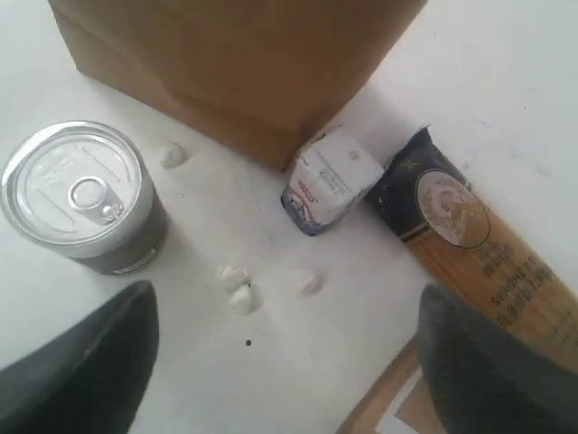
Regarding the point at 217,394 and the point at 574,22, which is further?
the point at 574,22

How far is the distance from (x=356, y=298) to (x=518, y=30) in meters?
0.347

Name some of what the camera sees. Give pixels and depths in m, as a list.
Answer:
- pouch (397, 407): 0.293 m
- can (80, 194): 0.243 m

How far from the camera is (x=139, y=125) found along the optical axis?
1.281 ft

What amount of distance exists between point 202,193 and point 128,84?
10.8 centimetres

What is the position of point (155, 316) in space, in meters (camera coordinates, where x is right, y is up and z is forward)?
(-0.034, -0.031, 0.116)

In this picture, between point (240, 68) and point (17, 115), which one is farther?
point (17, 115)

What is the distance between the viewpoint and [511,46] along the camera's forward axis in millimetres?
476

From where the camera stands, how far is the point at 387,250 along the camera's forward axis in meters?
0.385

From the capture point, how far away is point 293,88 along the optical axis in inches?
10.34

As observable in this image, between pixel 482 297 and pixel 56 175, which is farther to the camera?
pixel 482 297

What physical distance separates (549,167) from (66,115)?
446 millimetres

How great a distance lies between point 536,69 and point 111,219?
44.8 centimetres

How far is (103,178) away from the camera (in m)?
0.248

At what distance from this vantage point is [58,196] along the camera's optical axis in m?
0.240

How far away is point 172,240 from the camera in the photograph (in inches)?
14.26

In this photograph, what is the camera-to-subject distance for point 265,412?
332 millimetres

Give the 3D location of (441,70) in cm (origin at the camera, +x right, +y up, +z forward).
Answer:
(15.5, 12.8, 45.4)
